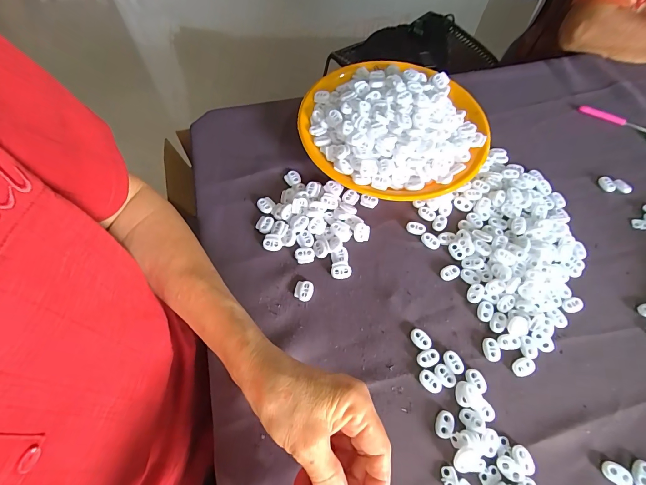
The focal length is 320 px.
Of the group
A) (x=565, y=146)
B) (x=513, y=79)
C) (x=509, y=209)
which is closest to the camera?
(x=509, y=209)

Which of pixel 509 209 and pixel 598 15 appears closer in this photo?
pixel 509 209

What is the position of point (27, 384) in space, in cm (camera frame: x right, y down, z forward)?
(-15.7, 7.6, 17.2)

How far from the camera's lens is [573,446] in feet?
0.956

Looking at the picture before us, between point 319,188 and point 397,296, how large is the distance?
162 mm

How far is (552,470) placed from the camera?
283 mm

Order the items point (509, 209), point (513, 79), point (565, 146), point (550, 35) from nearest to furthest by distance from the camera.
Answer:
point (509, 209), point (565, 146), point (513, 79), point (550, 35)

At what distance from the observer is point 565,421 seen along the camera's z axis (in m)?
0.301

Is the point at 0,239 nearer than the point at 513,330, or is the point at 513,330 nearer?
the point at 0,239

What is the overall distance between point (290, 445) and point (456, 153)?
0.361 m

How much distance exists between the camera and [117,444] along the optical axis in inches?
9.46

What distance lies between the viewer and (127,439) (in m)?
0.249

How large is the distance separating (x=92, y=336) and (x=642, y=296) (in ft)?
1.729

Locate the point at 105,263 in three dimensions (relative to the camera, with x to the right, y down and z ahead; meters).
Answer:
(-0.148, 0.014, 0.220)

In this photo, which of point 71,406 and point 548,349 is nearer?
point 71,406

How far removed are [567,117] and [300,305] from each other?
1.608 ft

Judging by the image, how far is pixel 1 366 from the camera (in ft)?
0.513

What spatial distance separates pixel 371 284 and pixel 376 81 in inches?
10.44

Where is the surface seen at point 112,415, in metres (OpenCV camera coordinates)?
(-0.153, 0.125, 0.234)

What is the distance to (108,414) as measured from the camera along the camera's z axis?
23.2cm

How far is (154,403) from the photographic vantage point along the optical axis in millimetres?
274

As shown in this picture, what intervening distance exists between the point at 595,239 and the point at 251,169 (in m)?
0.440

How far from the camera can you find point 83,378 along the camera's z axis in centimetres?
20.9
